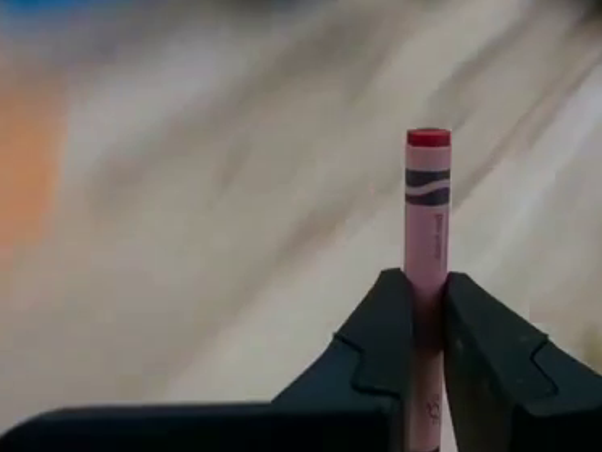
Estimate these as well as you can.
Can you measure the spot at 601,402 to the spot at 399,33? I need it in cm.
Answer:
Around 43.8 centimetres
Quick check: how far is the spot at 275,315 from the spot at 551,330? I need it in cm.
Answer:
Around 19.3 centimetres
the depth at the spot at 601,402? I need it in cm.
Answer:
Around 5.3 centimetres
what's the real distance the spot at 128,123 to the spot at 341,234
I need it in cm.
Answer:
Around 15.1 centimetres
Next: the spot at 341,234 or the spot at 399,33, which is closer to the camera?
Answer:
The spot at 341,234
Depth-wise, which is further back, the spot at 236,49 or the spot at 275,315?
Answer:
The spot at 236,49
